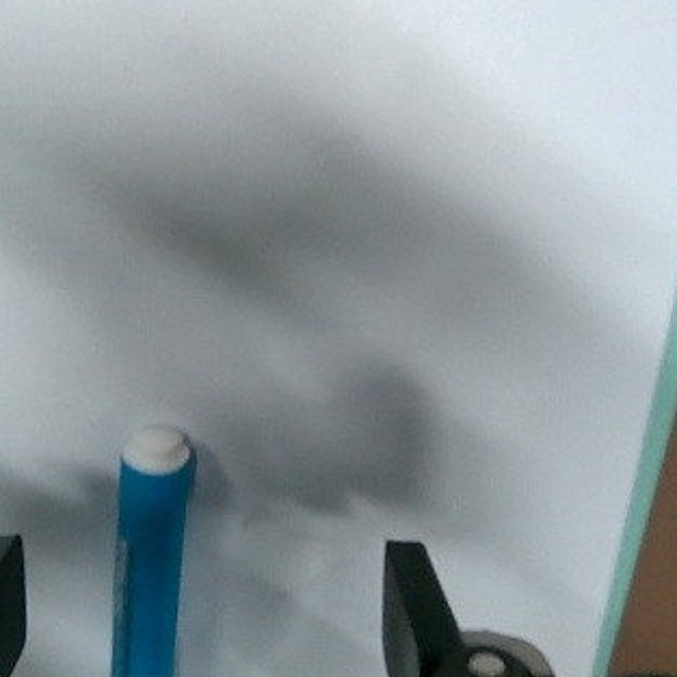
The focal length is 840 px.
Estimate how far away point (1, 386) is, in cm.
19.6
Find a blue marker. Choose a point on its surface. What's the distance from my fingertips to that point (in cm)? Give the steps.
Where the fingertips would meet: at (209, 579), depth: about 16.4 cm
Blue marker: at (148, 617), depth: about 19.3 cm
Forward = object depth - fingertip depth = 19.3 - 16.4 = 2.9 cm
Right of the fingertips: about -1.6 cm
Down from the fingertips: about 2.0 cm
Straight-line distance = sqrt(forward^2 + right^2 + down^2) = sqrt(2.9^2 + (-1.6)^2 + 2.0^2) = 3.9 cm
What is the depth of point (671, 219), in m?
0.18
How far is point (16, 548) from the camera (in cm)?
15.2
